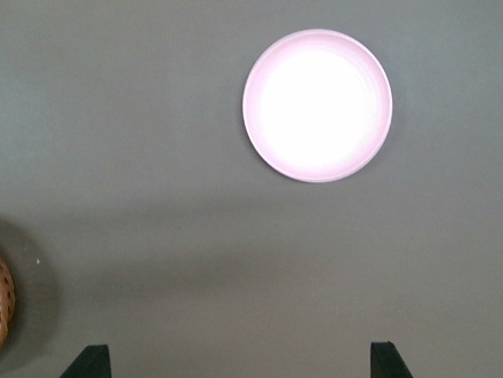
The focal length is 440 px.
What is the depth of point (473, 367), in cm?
65.1
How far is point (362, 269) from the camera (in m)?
0.636
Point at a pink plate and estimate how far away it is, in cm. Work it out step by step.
Pixel: (317, 102)
Edges: (317, 30), (317, 181)
Span in pixels = 181 - 30 = 151 px
True span ≈ 19.9 cm
Depth = focal length * true span / span in pixels = 440 * 19.9 / 151 = 58.0 cm
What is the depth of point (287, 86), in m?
0.597
